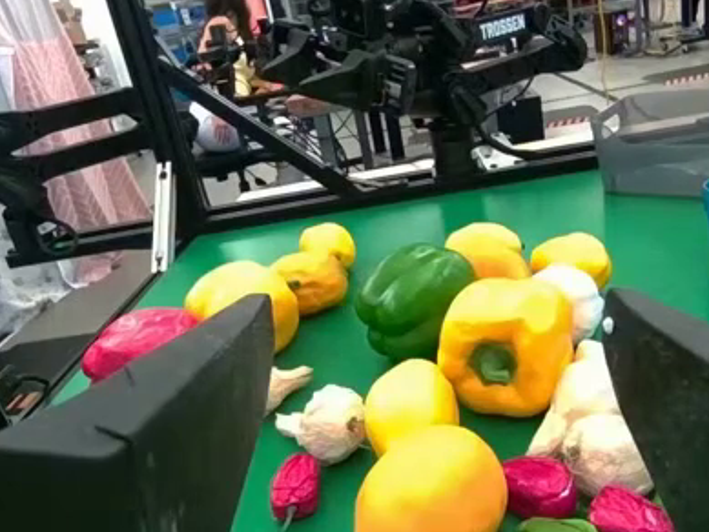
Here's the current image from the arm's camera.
Holding the gripper in place, would the yellow round fruit at pixel x=431, y=501 need a rightward shift to come in line with it?
A) Yes
B) No
B) No
Where the garlic at pixel x=325, y=427 currently is, that's where the yellow round fruit at pixel x=431, y=501 should go; what's the move in the camera's left/right, up/down and forward/back directions?
A) left 5 cm; up 0 cm; forward 8 cm
B) right 5 cm; up 0 cm; forward 8 cm
A) left 5 cm; up 0 cm; forward 8 cm
